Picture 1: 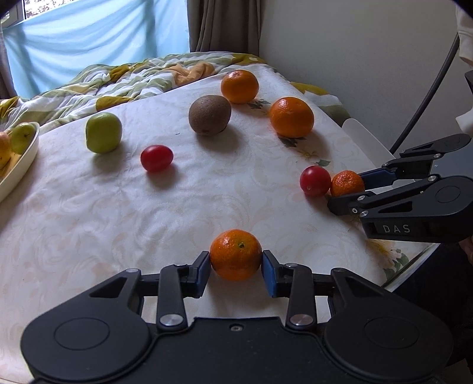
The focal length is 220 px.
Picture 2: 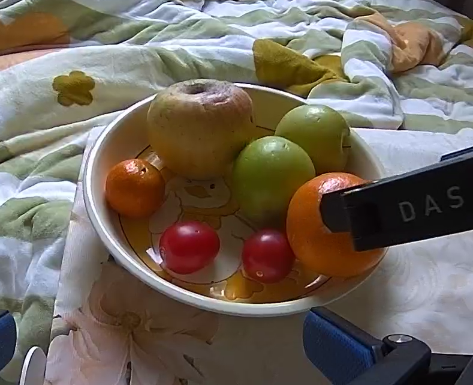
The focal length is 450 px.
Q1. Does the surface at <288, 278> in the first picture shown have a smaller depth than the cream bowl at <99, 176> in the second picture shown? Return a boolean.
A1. true

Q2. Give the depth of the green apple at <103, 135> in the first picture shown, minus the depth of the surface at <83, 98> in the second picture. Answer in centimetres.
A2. -42

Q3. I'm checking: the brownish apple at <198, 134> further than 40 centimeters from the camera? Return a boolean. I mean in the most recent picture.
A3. false

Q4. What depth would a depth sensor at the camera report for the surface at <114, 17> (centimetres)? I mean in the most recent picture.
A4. 79

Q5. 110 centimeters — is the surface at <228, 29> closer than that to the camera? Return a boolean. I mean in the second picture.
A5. true

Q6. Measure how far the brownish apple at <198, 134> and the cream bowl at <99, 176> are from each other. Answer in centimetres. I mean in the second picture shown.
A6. 7

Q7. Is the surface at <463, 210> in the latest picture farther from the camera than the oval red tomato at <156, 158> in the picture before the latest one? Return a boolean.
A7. false

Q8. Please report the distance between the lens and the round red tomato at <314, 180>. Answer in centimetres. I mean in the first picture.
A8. 19

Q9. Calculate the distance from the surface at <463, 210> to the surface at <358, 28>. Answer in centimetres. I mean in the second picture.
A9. 81

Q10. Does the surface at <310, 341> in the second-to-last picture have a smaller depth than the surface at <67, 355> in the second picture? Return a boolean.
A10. true

